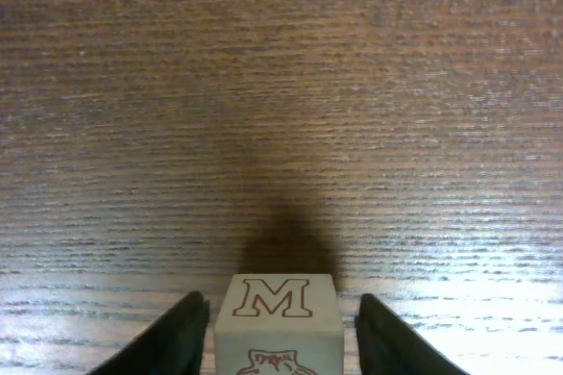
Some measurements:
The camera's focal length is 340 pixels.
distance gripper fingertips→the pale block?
Approximately 1.9 cm
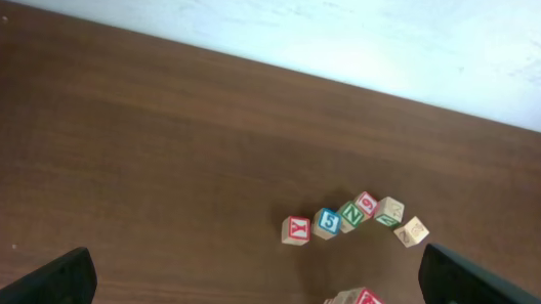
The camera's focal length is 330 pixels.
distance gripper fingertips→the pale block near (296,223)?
Approximately 36.2 cm
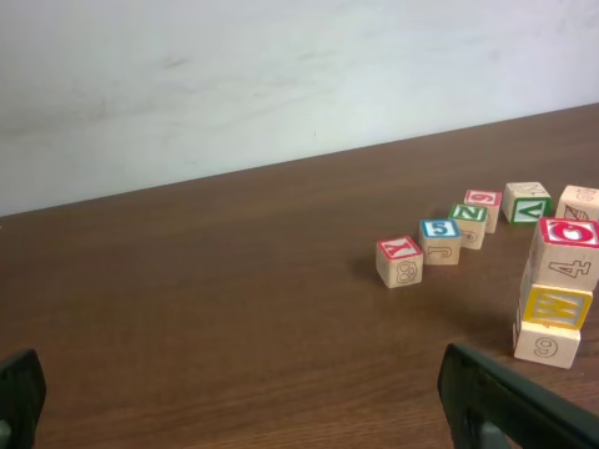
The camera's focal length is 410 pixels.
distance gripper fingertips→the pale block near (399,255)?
Approximately 27.9 cm
